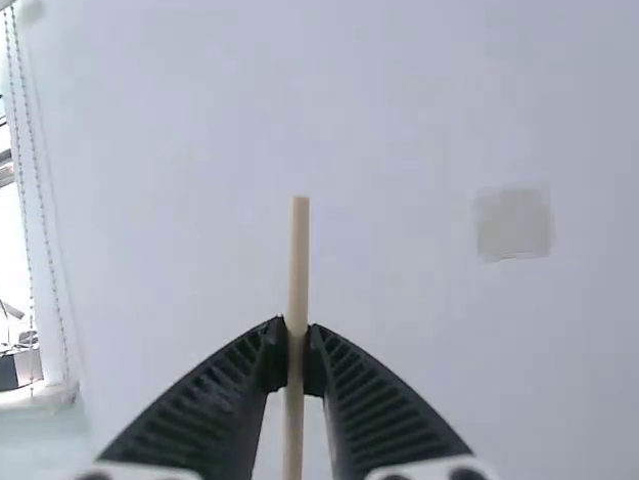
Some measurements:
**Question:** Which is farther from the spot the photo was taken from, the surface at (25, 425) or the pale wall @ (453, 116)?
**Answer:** The surface at (25, 425).

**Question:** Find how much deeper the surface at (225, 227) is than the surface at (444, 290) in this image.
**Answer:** Approx. 86 mm.

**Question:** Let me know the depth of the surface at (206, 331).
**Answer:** Approx. 531 mm.

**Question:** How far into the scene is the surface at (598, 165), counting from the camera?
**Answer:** Approx. 350 mm.

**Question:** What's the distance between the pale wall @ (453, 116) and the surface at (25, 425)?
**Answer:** Approx. 716 mm.

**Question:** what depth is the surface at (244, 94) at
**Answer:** Approx. 474 mm.

